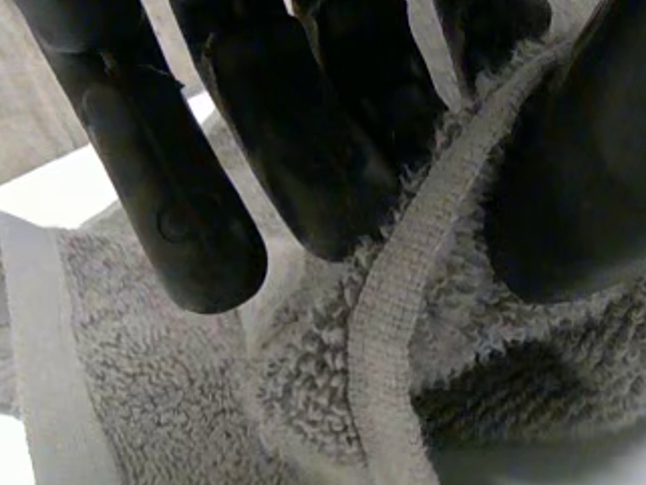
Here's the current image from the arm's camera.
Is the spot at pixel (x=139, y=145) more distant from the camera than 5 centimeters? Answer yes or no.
yes

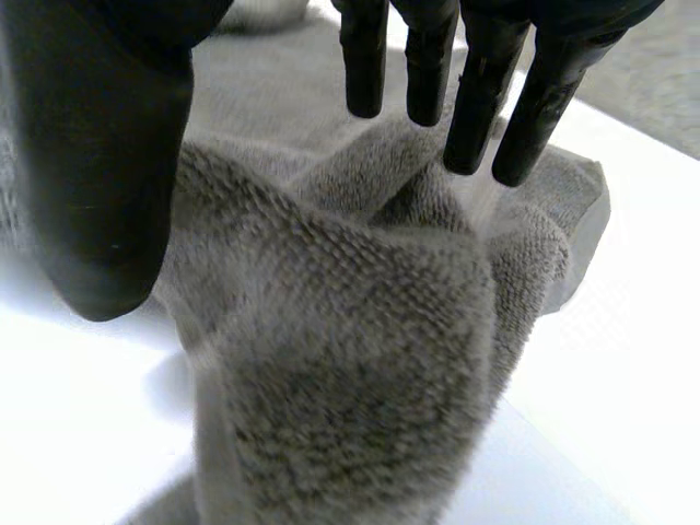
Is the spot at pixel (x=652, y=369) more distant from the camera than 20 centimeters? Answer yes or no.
yes

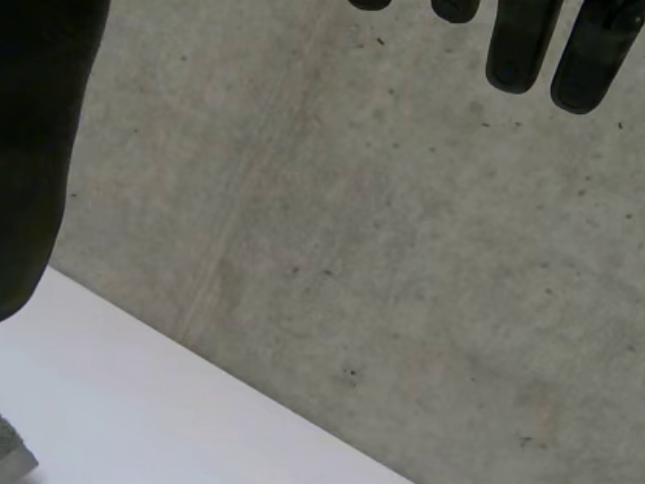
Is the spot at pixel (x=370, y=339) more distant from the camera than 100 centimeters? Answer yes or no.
no

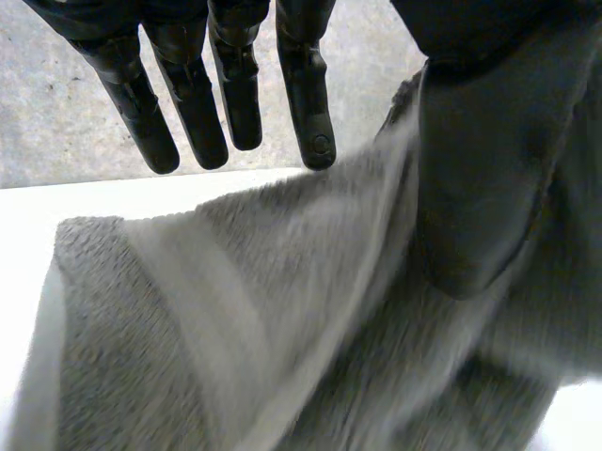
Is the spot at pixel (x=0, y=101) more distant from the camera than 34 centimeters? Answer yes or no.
yes

